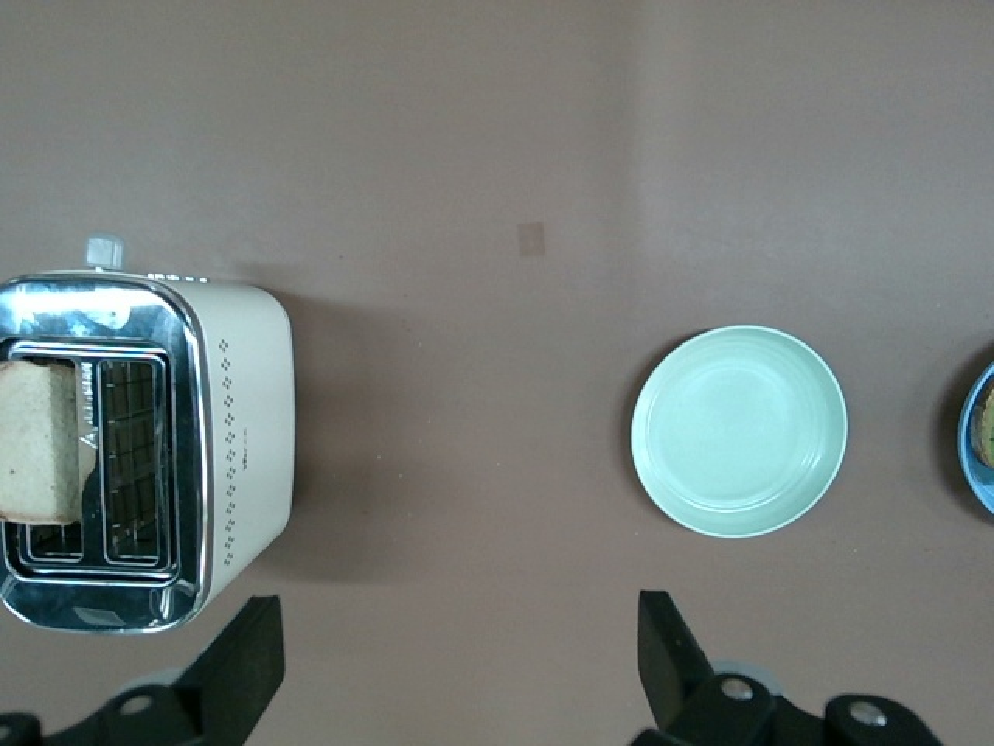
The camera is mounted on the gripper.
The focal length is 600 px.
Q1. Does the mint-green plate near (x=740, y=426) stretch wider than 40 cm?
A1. no

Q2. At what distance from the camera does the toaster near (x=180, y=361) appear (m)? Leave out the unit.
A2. 0.39

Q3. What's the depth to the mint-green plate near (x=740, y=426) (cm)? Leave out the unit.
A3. 57

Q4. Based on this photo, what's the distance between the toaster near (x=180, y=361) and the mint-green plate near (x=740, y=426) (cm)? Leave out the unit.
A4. 47

